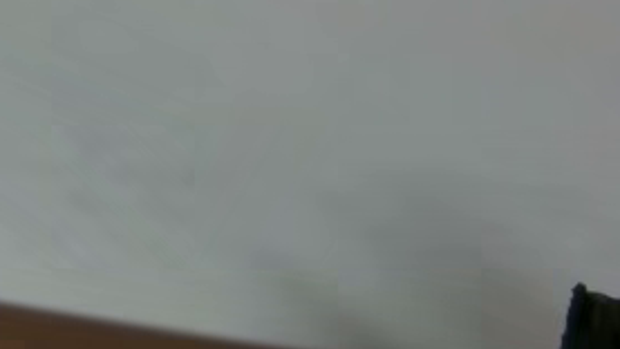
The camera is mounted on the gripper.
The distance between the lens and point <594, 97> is 0.381 m.
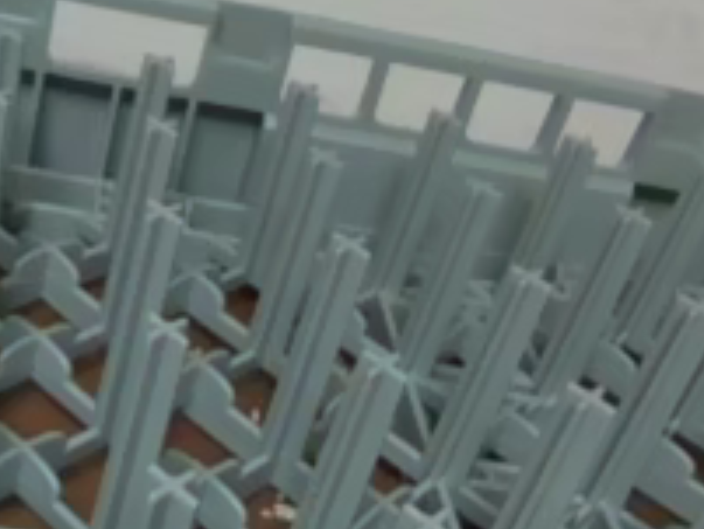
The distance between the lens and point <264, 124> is 0.455 m.
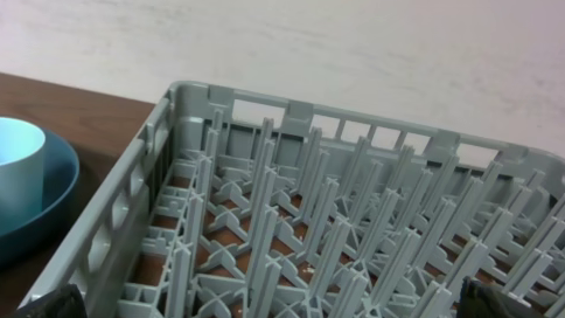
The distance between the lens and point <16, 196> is 0.264 m.
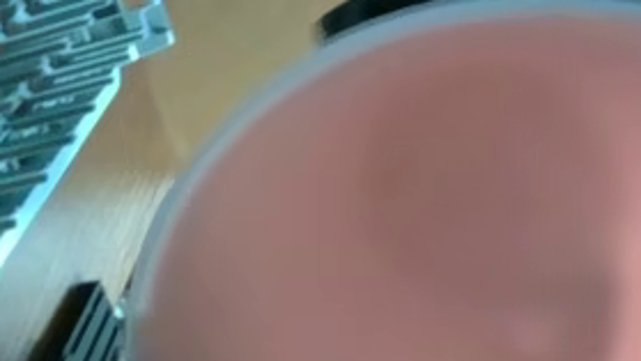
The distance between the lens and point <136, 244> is 0.806 m.
